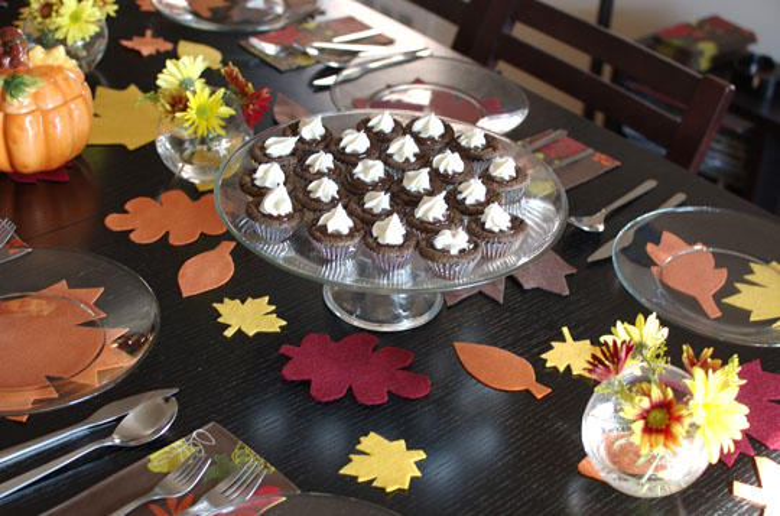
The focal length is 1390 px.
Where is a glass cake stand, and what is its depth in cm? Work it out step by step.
Location: (413, 281)
Edge pixels: (240, 240), (558, 237)
Apparent size = sqrt((558 - 240)^2 + (240 - 237)^2) = 318 px
True size: about 28.9 cm
Depth = focal length * true size / apparent size = 1390 * 28.9 / 318 = 126.3 cm
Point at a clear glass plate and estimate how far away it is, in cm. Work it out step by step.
Location: (438, 91)
Edge pixels: (334, 84), (527, 100)
Apparent size = sqrt((527 - 334)^2 + (100 - 84)^2) = 194 px
True size: about 22.9 cm
Depth = focal length * true size / apparent size = 1390 * 22.9 / 194 = 164.1 cm
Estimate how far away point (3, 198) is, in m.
1.378
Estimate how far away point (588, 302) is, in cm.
130.1
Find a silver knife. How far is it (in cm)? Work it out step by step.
Location: (369, 67)
Edge pixels: (312, 83), (431, 51)
Apparent size = sqrt((431 - 312)^2 + (83 - 51)^2) = 123 px
True size: about 14.4 cm
Depth = focal length * true size / apparent size = 1390 * 14.4 / 123 = 162.7 cm
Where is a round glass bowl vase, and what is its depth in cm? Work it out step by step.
Location: (627, 454)
Edge pixels: (598, 392), (676, 492)
Apparent size = sqrt((676 - 598)^2 + (492 - 392)^2) = 127 px
True size: about 10.0 cm
Depth = focal length * true size / apparent size = 1390 * 10.0 / 127 = 109.4 cm
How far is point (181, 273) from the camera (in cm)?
129.9
